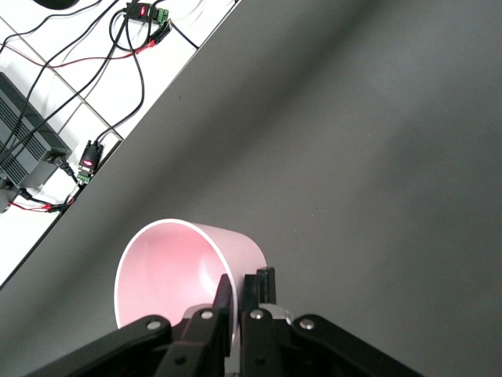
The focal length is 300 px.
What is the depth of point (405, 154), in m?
0.52
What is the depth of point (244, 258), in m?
0.17
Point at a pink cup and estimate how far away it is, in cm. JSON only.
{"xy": [173, 263], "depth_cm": 21.3}
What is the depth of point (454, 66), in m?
0.50
